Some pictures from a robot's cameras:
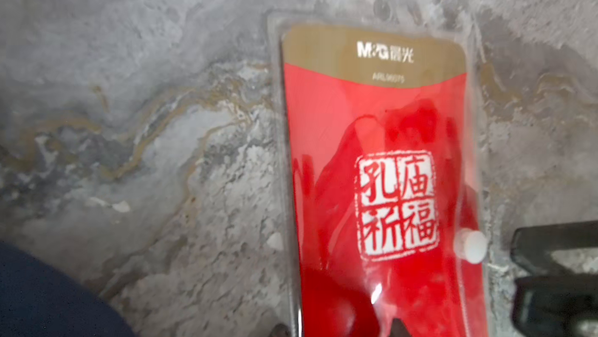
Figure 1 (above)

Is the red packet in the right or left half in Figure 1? Right.
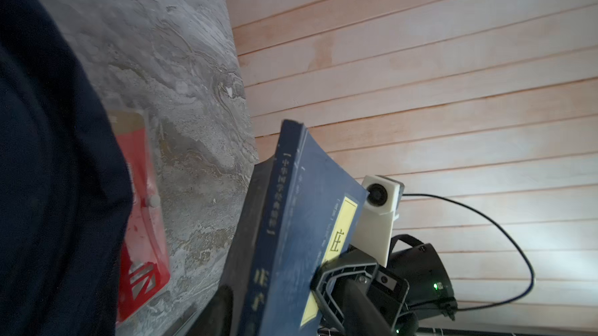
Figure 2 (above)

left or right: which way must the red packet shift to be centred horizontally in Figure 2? Right.
